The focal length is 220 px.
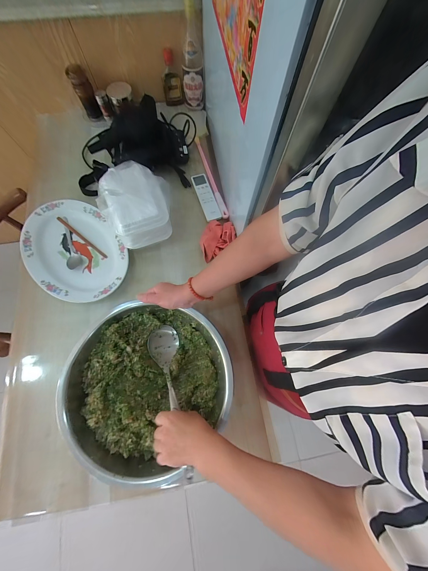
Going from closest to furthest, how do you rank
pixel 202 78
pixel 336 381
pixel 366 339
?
pixel 366 339
pixel 336 381
pixel 202 78

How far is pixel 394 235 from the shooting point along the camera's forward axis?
18.2 cm

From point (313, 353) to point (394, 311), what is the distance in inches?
3.77

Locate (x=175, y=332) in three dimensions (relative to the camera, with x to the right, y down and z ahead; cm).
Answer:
(-9.6, 11.5, 53.5)

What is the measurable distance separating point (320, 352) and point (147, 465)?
16.88 inches

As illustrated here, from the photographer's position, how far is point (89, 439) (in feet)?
1.461

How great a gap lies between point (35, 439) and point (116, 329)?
310mm

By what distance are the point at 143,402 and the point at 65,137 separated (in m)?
0.883

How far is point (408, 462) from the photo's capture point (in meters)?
0.172

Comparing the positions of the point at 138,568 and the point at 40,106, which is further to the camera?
the point at 138,568

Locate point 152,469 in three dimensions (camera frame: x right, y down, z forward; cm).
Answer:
(-12.2, 36.2, 42.6)

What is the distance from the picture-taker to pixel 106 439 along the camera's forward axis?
1.466 feet

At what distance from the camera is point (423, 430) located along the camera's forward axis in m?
0.171

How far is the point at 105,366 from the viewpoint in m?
0.486

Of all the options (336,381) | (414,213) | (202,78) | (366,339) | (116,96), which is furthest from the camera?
(202,78)

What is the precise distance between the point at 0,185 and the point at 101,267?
992 mm

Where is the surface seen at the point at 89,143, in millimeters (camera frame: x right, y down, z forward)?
(-445, -508, 776)

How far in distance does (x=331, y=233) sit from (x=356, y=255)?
0.130 ft

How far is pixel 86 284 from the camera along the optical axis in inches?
23.63

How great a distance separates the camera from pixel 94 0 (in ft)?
1.976

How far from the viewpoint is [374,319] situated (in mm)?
190

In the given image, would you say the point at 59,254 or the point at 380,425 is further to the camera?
the point at 59,254
